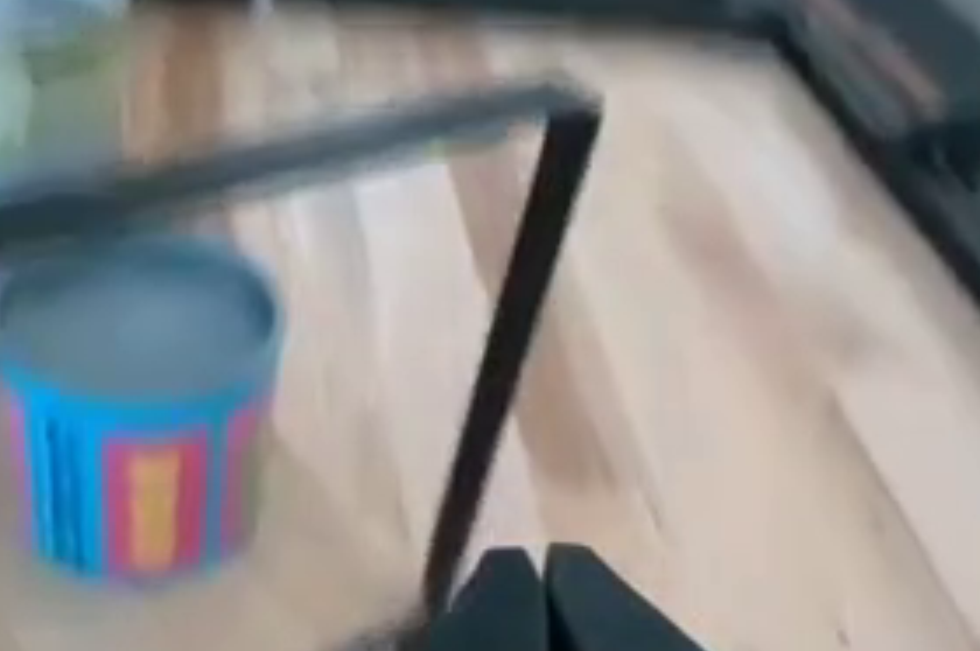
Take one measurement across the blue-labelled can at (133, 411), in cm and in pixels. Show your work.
Physical size ≈ 5.3 cm
Opposite edges: (8, 411), (264, 411)
Apparent size = 264 − 8 = 256 px
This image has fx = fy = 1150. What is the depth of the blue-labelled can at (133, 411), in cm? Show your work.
Depth = focal length × physical size / apparent size = 1150 × 5.3 / 256 = 23.8 cm
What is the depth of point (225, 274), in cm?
26.6
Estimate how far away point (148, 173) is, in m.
0.144
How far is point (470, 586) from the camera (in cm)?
9.6
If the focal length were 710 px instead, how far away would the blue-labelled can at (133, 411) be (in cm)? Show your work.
Depth = focal length × physical size / apparent size = 710 × 5.3 / 256 = 14.7 cm
